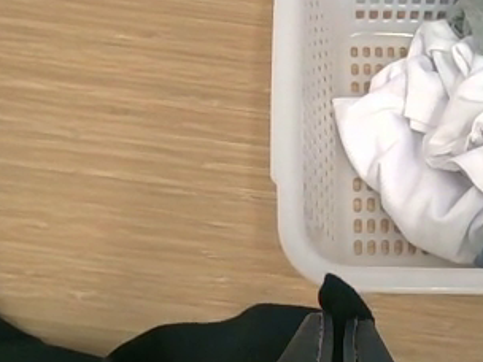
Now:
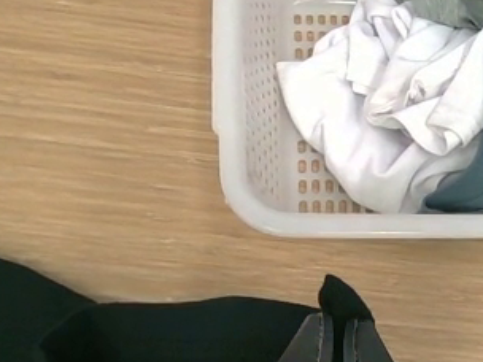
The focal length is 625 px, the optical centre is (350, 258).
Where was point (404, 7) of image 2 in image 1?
[465, 42]
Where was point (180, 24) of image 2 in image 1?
[237, 57]
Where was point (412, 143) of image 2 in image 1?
[472, 187]
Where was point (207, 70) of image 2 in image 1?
[263, 105]
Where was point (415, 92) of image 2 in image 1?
[476, 135]
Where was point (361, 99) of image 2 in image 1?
[419, 137]
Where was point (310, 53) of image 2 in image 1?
[367, 87]
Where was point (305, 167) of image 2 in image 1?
[361, 206]
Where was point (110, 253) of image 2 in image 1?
[165, 291]
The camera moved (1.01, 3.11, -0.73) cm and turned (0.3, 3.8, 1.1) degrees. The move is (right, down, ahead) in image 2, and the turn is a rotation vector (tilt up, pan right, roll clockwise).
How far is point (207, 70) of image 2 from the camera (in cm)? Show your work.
Match in image 1: (263, 105)
Lens distortion: small
Corrected for the turn = (263, 105) rotated by (-0.3, -3.8, -1.1) degrees = (217, 109)
Shift in y = 109 - 70 = 39 px
Pixels from centre = 109 - 258 = -149 px
Depth = (focal length * move down - pixels from centre * move ahead) / shift = (625 * 3.11 - (-149) * (-0.73)) / 39 = (1943.75 - 108.77) / 39 = 1834.98 / 39 = 47.1 cm
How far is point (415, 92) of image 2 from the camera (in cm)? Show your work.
Match in image 1: (476, 135)
Lens distortion: small
Corrected for the turn = (476, 135) rotated by (-0.3, -3.8, -1.1) degrees = (431, 138)
Shift in y = 138 - 92 = 46 px
Pixels from centre = 138 - 258 = -120 px
Depth = (focal length * move down - pixels from centre * move ahead) / shift = (625 * 3.11 - (-120) * (-0.73)) / 46 = (1943.75 - 87.6) / 46 = 1856.15 / 46 = 40.4 cm
